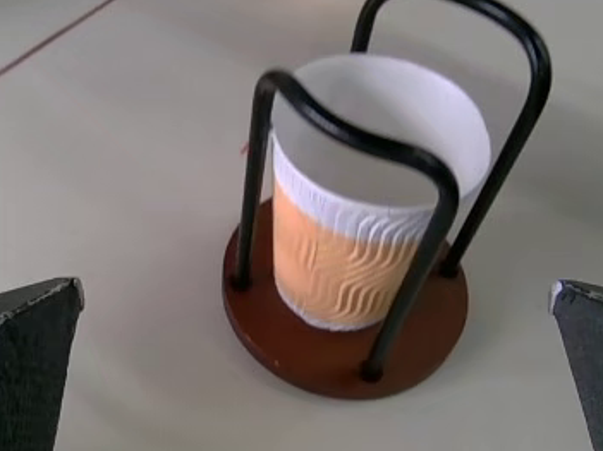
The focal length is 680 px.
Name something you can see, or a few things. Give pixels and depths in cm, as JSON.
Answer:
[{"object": "holder", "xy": [303, 354], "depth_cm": 26.1}]

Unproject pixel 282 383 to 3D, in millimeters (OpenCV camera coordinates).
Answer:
(-8, 61, 262)

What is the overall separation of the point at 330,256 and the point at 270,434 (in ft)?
0.24

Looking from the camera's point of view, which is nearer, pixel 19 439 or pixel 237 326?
pixel 19 439

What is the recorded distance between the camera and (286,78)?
18.9 cm

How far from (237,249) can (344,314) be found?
48mm

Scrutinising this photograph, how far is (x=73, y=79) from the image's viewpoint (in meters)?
0.35

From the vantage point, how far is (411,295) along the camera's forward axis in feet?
0.72

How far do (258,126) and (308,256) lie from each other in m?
0.05

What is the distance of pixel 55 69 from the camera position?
0.35m

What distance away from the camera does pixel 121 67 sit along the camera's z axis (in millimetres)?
358

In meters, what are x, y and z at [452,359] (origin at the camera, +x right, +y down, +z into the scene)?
(0.061, 0.054, 0.278)

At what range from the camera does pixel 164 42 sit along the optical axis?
37.6cm

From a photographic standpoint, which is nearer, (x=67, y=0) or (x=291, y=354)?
(x=291, y=354)

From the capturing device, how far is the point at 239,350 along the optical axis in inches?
10.53

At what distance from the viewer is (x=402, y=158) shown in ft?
0.58

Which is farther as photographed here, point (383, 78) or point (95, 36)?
point (95, 36)

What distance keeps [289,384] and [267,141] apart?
0.327 feet
